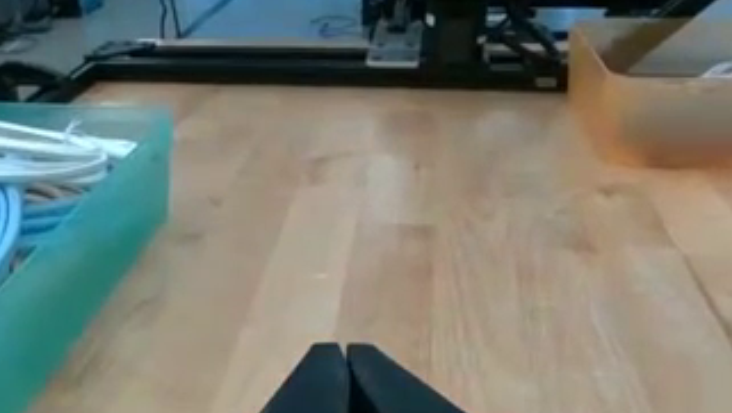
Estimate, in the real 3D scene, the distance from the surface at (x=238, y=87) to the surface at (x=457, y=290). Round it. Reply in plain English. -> Close to 40 centimetres.
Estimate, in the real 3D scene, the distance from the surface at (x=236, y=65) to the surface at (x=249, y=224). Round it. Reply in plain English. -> Close to 33 centimetres.
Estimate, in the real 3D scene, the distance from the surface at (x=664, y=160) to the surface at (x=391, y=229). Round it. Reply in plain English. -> Close to 22 centimetres.
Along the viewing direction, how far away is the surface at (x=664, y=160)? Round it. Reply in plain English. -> The depth is 56 centimetres.
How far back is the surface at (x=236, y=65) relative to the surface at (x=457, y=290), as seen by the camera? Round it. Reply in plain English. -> The gap is 35 centimetres.
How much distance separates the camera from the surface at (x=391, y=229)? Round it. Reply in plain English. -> The camera is 47 centimetres from the surface at (x=391, y=229).
